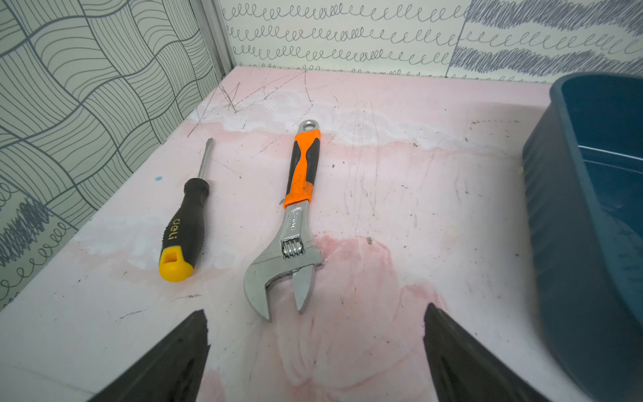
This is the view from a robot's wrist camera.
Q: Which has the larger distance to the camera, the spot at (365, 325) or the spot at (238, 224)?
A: the spot at (238, 224)
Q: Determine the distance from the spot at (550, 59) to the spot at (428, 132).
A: approx. 24.2 cm
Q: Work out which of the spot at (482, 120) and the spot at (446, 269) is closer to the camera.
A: the spot at (446, 269)
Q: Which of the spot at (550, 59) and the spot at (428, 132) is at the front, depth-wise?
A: the spot at (428, 132)
